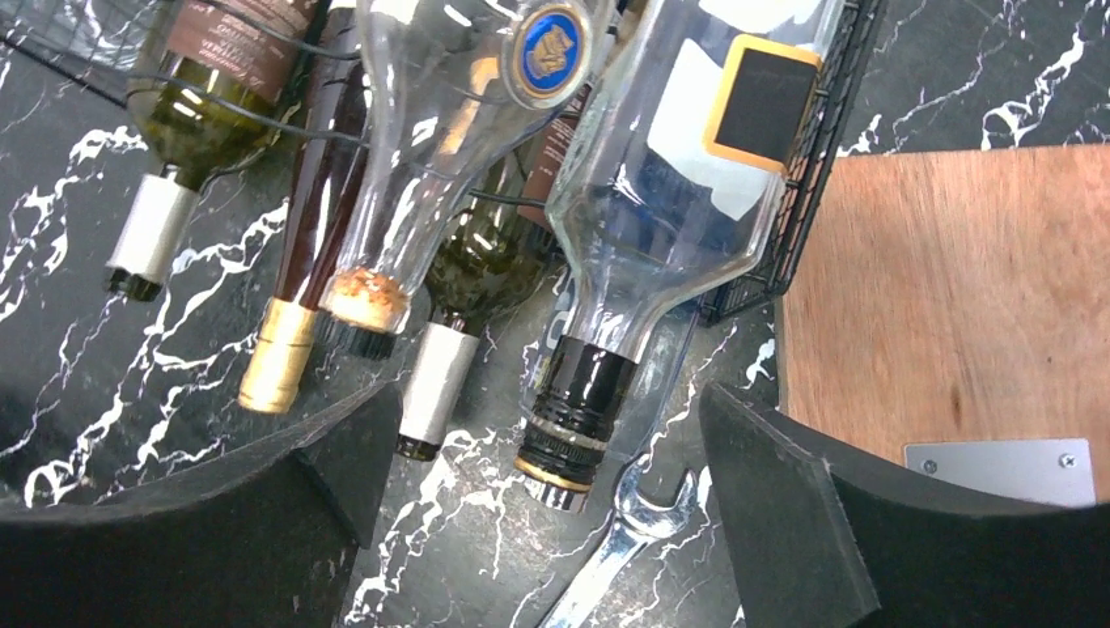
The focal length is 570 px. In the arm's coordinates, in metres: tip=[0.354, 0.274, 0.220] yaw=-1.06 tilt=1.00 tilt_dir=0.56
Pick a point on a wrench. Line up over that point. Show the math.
Wrench: pixel (649, 522)
Where the gripper would land: (557, 391)
Offset right in the picture ≈ 0.045 m
Offset up in the picture ≈ -0.079 m
Picture right, in the arm's axes = (cos(yaw), sin(yaw)) = (cos(-1.06), sin(-1.06)) = (0.489, -0.872)
Picture up, in the arm's axes = (-sin(yaw), cos(yaw)) = (0.872, 0.489)
Move = offset right * picture right + offset up * picture up = 0.045 * (0.489, -0.872) + (-0.079) * (0.872, 0.489) = (-0.047, -0.078) m
New position = tip + move = (0.354, 0.274) + (-0.047, -0.078) = (0.307, 0.196) m
Length of the move = sqrt((-0.047)^2 + (-0.078)^2) = 0.091 m
Lined up before moving (within 0.02 m)? 0.091 >= 0.02, so no
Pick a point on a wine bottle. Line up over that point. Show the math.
Wine bottle: pixel (221, 59)
Where the gripper would land: (557, 391)
Offset right in the picture ≈ -0.181 m
Offset up in the picture ≈ 0.174 m
Picture right, in the arm's axes = (cos(yaw), sin(yaw)) = (cos(-1.06), sin(-1.06)) = (0.489, -0.872)
Picture up, in the arm's axes = (-sin(yaw), cos(yaw)) = (0.872, 0.489)
Move = offset right * picture right + offset up * picture up = -0.181 * (0.489, -0.872) + 0.174 * (0.872, 0.489) = (0.063, 0.243) m
New position = tip + move = (0.354, 0.274) + (0.063, 0.243) = (0.417, 0.517) m
Length of the move = sqrt(0.063^2 + 0.243^2) = 0.251 m
Lined up before moving (within 0.02 m)? 0.251 >= 0.02, so no
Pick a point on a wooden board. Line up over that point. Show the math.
Wooden board: pixel (945, 308)
Where the gripper would land: (557, 391)
Offset right in the picture ≈ 0.218 m
Offset up in the picture ≈ 0.046 m
Picture right, in the arm's axes = (cos(yaw), sin(yaw)) = (cos(-1.06), sin(-1.06)) = (0.489, -0.872)
Picture up, in the arm's axes = (-sin(yaw), cos(yaw)) = (0.872, 0.489)
Move = offset right * picture right + offset up * picture up = 0.218 * (0.489, -0.872) + 0.046 * (0.872, 0.489) = (0.147, -0.168) m
New position = tip + move = (0.354, 0.274) + (0.147, -0.168) = (0.501, 0.106) m
Length of the move = sqrt(0.147^2 + (-0.168)^2) = 0.223 m
Lined up before moving (within 0.02 m)? 0.223 >= 0.02, so no
